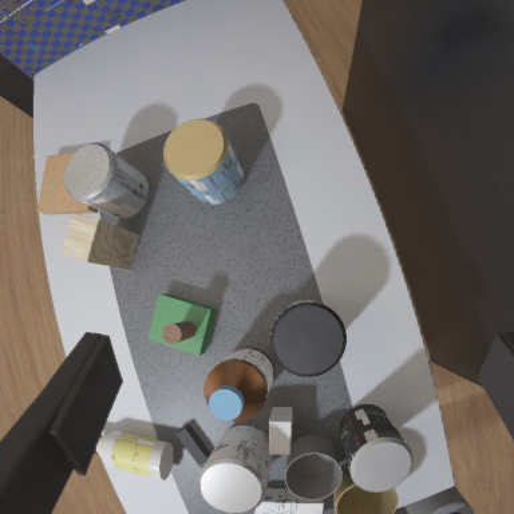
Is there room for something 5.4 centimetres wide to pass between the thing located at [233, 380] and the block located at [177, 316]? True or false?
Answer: false
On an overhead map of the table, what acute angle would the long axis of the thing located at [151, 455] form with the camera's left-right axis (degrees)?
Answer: 3
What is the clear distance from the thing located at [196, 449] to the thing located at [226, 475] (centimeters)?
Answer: 1.0
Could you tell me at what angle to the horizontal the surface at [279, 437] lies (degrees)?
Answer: 0
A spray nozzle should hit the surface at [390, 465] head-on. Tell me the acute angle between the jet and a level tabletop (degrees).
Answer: 90
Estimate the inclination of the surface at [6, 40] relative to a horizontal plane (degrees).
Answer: 90
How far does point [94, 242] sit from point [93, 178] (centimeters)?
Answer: 7.6
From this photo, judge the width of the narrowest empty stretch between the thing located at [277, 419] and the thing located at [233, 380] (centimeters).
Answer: 2.4
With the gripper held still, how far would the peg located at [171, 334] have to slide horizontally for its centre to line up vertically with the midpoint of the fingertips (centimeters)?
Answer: 14.4
